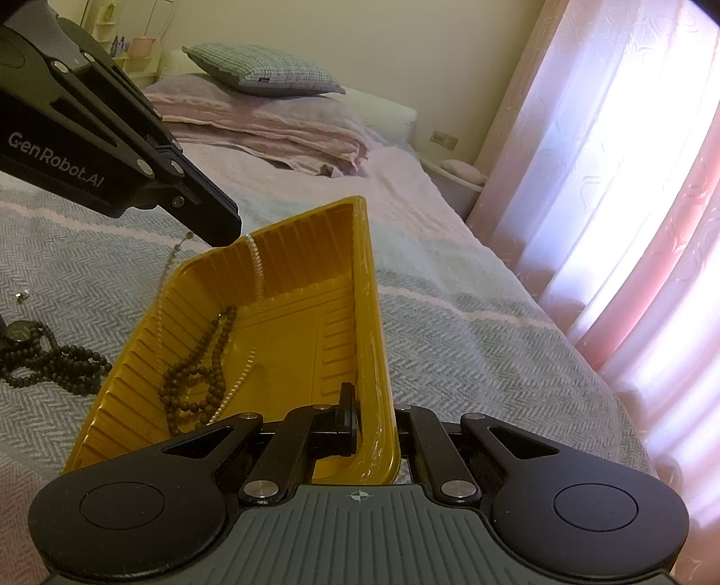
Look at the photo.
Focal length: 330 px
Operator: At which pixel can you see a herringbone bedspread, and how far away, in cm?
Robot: 450,351, 36.2 cm
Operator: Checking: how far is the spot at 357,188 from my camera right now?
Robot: 77.0 cm
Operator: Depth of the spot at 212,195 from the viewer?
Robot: 12.7 cm
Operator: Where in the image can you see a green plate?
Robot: can't see any green plate
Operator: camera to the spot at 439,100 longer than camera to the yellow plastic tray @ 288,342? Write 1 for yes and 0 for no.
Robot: 1
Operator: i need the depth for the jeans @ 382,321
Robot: no jeans in view
